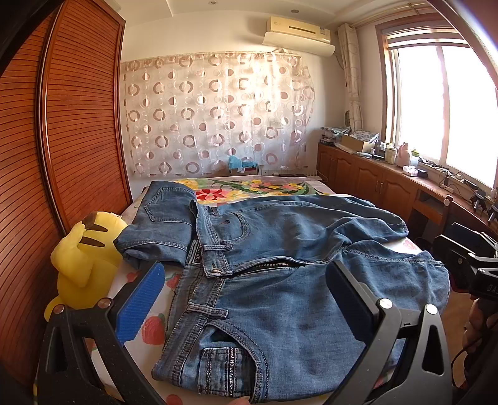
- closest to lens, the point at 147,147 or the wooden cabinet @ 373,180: The wooden cabinet @ 373,180
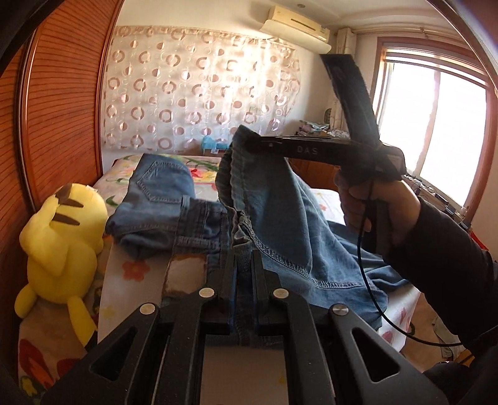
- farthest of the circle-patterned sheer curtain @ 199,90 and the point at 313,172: The point at 313,172
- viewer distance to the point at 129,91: 1.46m
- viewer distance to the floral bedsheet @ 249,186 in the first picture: 1.43m
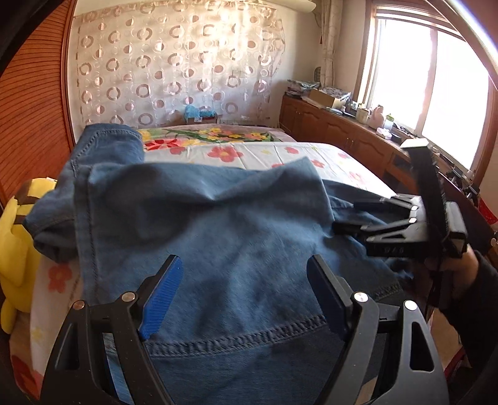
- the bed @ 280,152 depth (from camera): 0.40m
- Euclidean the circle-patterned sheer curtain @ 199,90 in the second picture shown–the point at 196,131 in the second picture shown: 0.46m
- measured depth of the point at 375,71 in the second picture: 1.25m
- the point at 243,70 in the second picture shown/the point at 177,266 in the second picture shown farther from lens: The point at 243,70 in the second picture shown
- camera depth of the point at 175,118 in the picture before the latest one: 1.79m
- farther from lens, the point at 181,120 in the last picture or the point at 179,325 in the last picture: The point at 181,120 in the last picture
